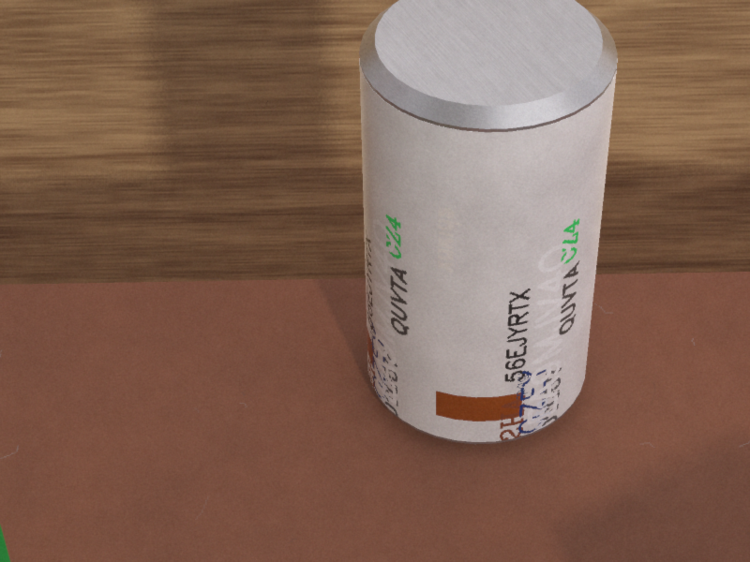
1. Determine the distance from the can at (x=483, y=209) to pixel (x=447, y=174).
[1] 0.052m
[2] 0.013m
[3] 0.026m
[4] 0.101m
[2] 0.013m
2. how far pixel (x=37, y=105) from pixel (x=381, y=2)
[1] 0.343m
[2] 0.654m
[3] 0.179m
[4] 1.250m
[3] 0.179m
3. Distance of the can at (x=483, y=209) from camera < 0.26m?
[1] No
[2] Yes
[1] No
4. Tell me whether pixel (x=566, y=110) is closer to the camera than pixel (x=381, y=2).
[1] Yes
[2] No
[1] Yes
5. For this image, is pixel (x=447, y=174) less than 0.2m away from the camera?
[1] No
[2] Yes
[1] No
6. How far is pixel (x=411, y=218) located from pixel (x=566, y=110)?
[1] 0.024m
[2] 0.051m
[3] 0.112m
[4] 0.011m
[2] 0.051m
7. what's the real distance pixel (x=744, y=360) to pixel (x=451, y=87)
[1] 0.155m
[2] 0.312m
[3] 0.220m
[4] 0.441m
[1] 0.155m
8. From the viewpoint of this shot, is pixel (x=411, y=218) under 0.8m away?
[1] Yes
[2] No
[1] Yes
